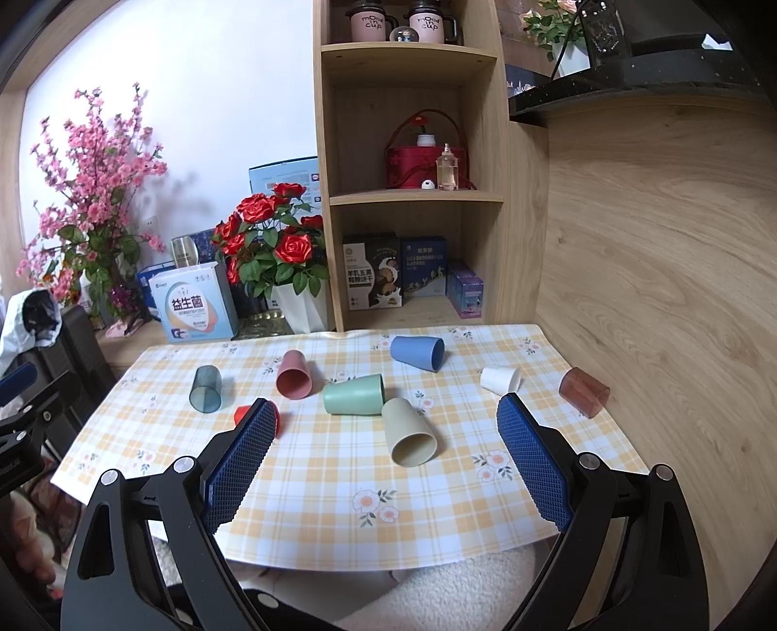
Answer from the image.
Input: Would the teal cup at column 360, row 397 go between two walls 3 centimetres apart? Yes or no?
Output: no
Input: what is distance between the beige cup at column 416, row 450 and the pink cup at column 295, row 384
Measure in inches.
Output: 12 inches
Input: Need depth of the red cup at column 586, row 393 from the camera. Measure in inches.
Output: 18 inches
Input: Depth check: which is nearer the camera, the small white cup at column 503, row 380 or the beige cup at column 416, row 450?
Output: the beige cup
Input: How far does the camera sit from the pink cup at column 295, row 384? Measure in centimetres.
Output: 60 centimetres
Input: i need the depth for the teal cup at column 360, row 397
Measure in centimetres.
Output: 50 centimetres
